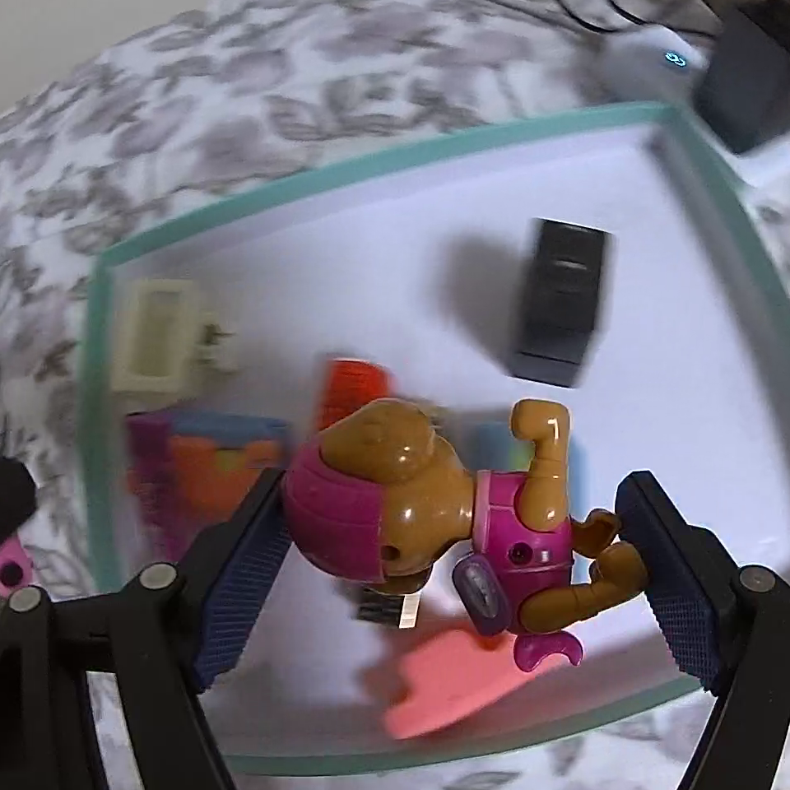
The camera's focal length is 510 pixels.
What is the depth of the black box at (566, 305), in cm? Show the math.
True size ~ 2.5 cm
Edges: (520, 296), (600, 312)
Size in pixels = sqrt((600 - 520)**2 + (312 - 296)**2) = 82 px
Distance = focal length * true size / size in pixels = 510 * 2.5 / 82 = 15.5 cm
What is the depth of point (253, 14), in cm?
31.3
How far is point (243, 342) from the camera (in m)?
0.211
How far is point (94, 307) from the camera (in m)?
0.197
